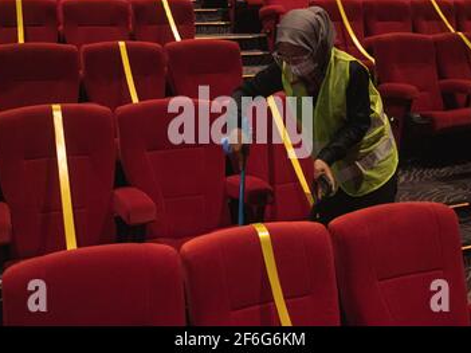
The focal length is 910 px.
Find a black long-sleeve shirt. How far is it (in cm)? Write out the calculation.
Pixel: (353, 106)
Opposite edges: (244, 82), (369, 122)
Size in pixels = √((369 - 244)² + (122 - 82)²) = 131 px
Actual size ≈ 50.0 cm
Distance from the camera = focal length · actual size / size in pixels = 910 · 50.0 / 131 = 347.3 cm
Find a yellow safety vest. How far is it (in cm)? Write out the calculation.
Pixel: (334, 114)
Opposite edges: (285, 65), (379, 187)
Size in pixels = √((379 - 285)² + (187 - 65)²) = 154 px
Actual size ≈ 61.0 cm
Distance from the camera = focal length · actual size / size in pixels = 910 · 61.0 / 154 = 360.5 cm
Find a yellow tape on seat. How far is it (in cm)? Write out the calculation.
Pixel: (63, 179)
Opposite edges: (57, 104), (71, 248)
Size in pixels = √((71 - 57)² + (248 - 104)²) = 145 px
Actual size ≈ 61.7 cm
Distance from the camera = focal length · actual size / size in pixels = 910 · 61.7 / 145 = 387.2 cm
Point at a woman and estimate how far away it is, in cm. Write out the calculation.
Pixel: (334, 114)
Opposite edges: (286, 15), (372, 203)
Size in pixels = √((372 - 286)² + (203 - 15)²) = 207 px
Actual size ≈ 79.6 cm
Distance from the camera = focal length · actual size / size in pixels = 910 · 79.6 / 207 = 349.9 cm
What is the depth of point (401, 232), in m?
3.252
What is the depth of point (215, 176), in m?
4.168
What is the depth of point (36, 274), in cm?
285.4
